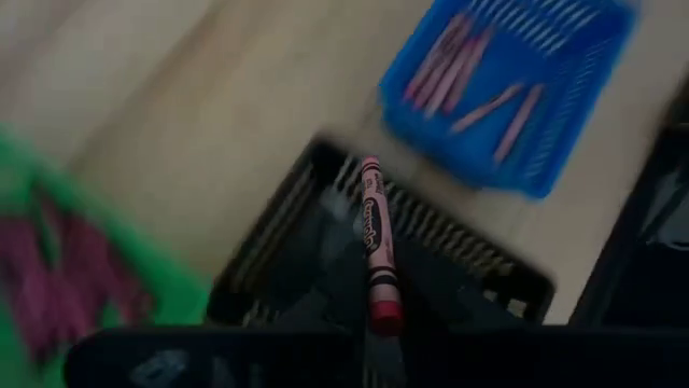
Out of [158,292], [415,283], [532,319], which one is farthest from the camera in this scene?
[158,292]

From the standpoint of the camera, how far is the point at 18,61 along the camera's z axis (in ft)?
0.73

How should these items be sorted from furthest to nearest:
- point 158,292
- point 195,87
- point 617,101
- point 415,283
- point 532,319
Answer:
point 617,101, point 195,87, point 158,292, point 532,319, point 415,283

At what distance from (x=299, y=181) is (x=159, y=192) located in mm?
98

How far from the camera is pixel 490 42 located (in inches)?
10.51

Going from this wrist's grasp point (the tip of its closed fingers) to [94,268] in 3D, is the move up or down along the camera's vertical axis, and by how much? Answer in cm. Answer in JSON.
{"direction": "down", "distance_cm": 2.4}

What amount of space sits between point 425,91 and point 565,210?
0.452 ft

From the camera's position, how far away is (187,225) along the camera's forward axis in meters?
0.22

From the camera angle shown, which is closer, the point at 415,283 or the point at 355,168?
the point at 415,283

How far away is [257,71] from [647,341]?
0.25 meters

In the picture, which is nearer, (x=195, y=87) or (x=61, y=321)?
(x=61, y=321)

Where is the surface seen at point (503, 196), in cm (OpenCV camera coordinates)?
(11.4, 0.0, 25.4)

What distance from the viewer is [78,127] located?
22.0 cm

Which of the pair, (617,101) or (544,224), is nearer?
(544,224)

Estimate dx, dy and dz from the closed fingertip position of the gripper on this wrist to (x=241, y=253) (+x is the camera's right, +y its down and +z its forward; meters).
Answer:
(-0.063, 0.010, 0.068)

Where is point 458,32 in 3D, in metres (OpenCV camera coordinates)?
(0.083, -0.123, 0.259)

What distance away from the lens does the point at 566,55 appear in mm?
262

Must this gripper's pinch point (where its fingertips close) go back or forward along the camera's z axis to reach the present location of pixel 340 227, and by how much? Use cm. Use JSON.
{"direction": "forward", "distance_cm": 12.0}

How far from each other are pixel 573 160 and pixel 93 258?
1.108 ft

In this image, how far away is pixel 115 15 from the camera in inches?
9.25

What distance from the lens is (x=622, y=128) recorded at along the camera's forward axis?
277 millimetres

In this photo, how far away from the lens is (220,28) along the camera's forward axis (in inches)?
9.61

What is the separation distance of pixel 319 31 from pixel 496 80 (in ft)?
0.46

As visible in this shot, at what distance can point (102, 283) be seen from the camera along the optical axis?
0.672ft

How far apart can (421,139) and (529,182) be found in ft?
0.23

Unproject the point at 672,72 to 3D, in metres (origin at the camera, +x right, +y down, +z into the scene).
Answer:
(0.275, -0.105, 0.292)

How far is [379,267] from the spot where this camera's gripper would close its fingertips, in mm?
23
